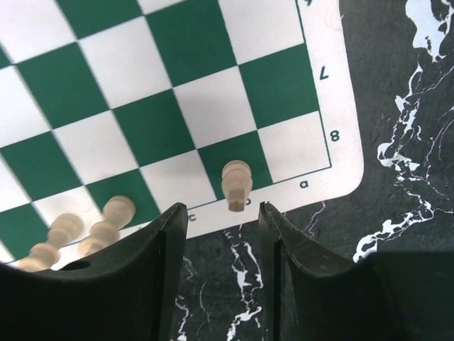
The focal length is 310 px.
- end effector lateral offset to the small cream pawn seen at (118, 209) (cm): left: 6.3
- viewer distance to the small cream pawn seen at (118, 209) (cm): 18.4
